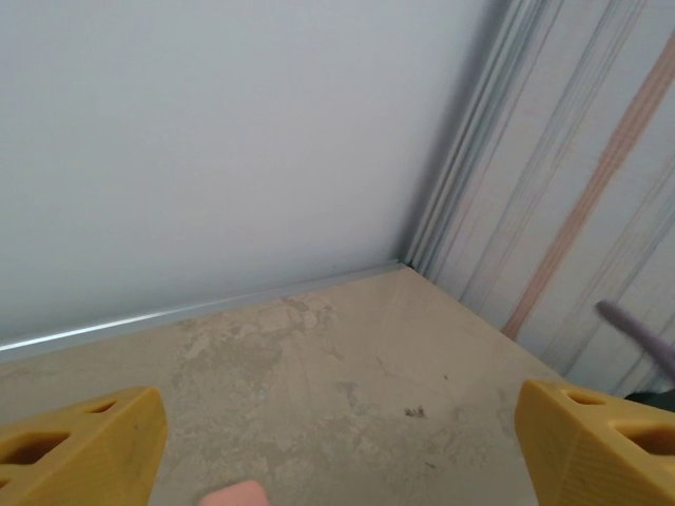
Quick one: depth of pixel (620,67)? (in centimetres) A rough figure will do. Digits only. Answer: 65
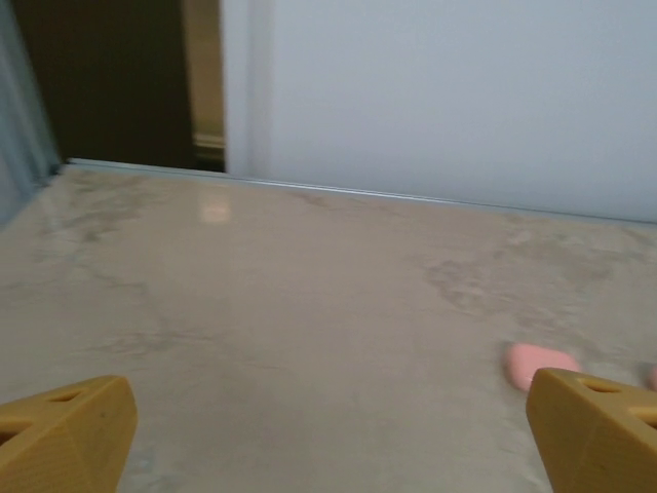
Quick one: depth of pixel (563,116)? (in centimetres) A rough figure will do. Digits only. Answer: 57
